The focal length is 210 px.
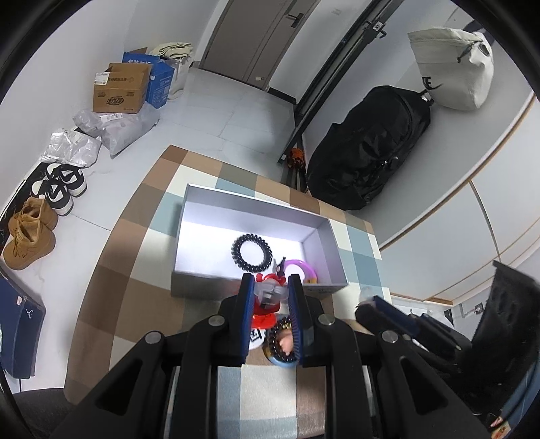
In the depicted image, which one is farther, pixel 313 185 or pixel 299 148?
pixel 299 148

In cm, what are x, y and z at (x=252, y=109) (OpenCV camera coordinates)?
(-14.0, -100.3, 152.4)

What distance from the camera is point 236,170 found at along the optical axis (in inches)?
13.28

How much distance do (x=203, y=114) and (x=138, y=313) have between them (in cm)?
135.5

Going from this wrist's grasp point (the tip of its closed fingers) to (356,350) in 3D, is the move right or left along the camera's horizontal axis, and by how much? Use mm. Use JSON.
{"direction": "right", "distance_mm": 29}

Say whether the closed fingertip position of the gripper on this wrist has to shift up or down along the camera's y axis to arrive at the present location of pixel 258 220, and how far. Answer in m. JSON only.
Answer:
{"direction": "up", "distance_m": 0.047}

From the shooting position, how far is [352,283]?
0.307 meters

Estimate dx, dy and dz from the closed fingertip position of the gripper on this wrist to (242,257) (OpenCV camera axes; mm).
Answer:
(-32, -2, 117)

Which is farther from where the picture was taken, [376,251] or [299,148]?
[299,148]

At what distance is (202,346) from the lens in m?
0.061

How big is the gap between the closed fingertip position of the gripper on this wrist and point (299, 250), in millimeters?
171

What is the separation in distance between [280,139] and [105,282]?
4.786 ft

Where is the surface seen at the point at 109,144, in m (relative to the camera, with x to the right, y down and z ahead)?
(-0.709, -0.381, 0.659)

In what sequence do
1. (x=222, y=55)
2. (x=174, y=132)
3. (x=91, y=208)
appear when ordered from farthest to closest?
1. (x=222, y=55)
2. (x=174, y=132)
3. (x=91, y=208)

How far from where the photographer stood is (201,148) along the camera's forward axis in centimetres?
97.6

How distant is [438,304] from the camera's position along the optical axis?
3.429ft

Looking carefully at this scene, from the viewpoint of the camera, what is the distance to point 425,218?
41.9cm

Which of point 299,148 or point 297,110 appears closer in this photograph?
point 299,148

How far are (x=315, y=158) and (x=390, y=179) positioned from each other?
10.31 inches

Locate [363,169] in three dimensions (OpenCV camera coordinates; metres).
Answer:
(0.249, -0.160, 0.493)

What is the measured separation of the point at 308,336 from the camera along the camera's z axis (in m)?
0.071

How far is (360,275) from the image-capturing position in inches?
12.82

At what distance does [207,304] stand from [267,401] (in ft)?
0.399

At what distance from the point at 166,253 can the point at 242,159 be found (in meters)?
0.954

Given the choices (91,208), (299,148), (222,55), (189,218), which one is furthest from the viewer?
(222,55)

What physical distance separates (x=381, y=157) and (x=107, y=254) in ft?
1.867

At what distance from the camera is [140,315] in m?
0.157
